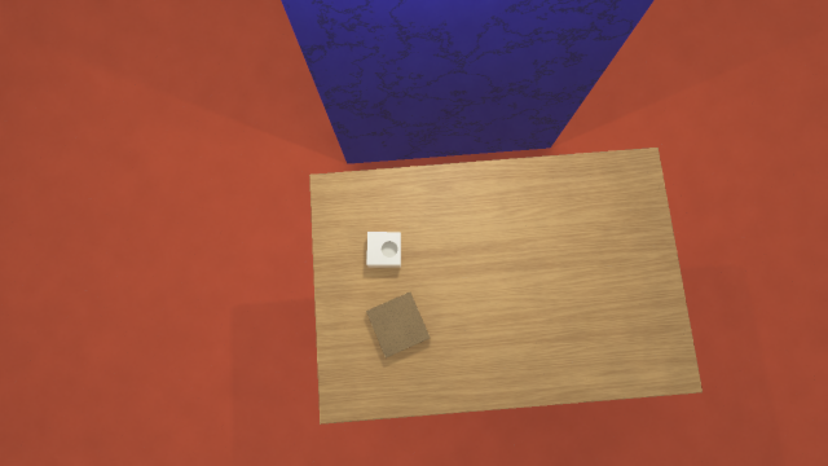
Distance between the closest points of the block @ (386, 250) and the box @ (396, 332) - 5.9 cm
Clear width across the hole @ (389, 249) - 3.6 cm
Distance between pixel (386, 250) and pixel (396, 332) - 17.6 cm
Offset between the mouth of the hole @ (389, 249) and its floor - 2.0 cm
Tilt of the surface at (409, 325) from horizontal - 0 deg
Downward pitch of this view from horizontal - 79 deg
